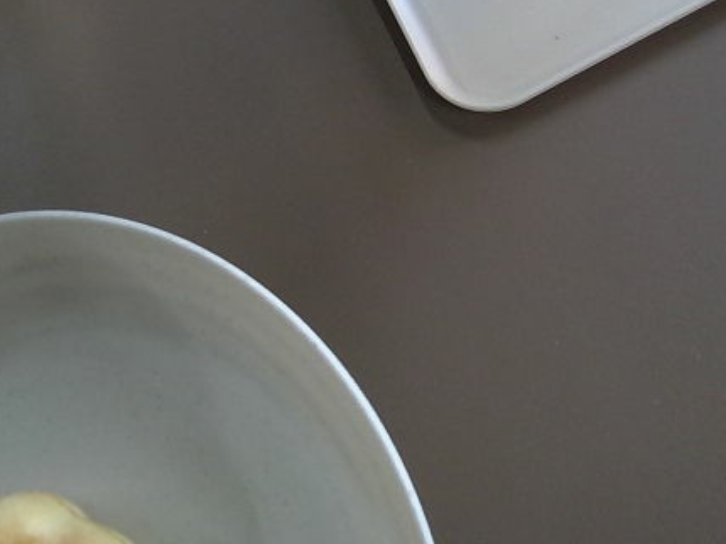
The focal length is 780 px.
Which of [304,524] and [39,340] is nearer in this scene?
[304,524]

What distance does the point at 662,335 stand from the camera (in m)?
0.339

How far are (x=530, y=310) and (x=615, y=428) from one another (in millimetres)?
63

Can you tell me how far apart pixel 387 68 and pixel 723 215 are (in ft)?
0.568

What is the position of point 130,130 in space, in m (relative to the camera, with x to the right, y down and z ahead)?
(-0.126, -0.077, 0.425)

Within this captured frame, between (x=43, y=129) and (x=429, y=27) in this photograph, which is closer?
(x=429, y=27)

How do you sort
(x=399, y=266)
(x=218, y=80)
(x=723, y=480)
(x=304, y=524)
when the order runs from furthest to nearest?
(x=218, y=80)
(x=399, y=266)
(x=723, y=480)
(x=304, y=524)

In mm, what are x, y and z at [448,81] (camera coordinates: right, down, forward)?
(42, -93, 378)

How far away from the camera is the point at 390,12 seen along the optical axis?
15.52 inches

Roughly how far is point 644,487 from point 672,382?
4.6cm

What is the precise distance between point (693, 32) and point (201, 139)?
0.247 m

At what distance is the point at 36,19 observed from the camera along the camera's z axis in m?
0.451

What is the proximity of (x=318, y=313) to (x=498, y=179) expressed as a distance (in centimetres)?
10.9

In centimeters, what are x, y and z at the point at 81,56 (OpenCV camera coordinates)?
(-15.8, -12.1, 44.0)

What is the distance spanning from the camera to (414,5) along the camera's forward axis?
389 millimetres

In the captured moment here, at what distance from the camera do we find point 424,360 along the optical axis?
0.367 meters

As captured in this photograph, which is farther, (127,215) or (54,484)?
(127,215)

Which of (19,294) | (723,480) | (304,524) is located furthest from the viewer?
(723,480)

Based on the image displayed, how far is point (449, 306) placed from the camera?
0.366 metres

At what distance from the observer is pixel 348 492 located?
17.7cm

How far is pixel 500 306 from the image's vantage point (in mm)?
360

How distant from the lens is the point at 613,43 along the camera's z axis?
0.361 metres

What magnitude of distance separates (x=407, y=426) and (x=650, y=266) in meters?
0.132
